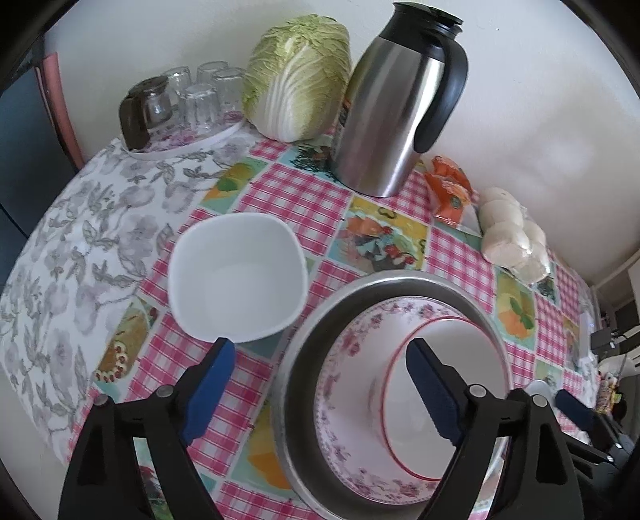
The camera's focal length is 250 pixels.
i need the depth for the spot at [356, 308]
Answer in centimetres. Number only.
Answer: 18.8
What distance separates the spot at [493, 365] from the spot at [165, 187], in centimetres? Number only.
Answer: 42.5
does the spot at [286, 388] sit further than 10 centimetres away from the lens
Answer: Yes.
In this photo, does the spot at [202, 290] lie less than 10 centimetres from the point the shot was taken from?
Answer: No.
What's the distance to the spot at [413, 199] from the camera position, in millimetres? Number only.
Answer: 350
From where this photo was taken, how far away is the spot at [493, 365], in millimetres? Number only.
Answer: 147
